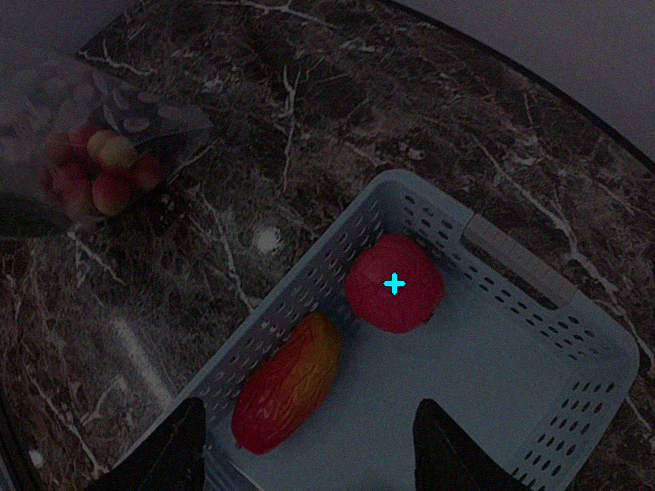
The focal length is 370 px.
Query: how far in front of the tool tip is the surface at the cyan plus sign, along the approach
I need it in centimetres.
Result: Around 13.0 centimeters.
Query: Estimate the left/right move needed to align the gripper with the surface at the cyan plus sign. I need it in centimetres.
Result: Right 5.3 centimeters.
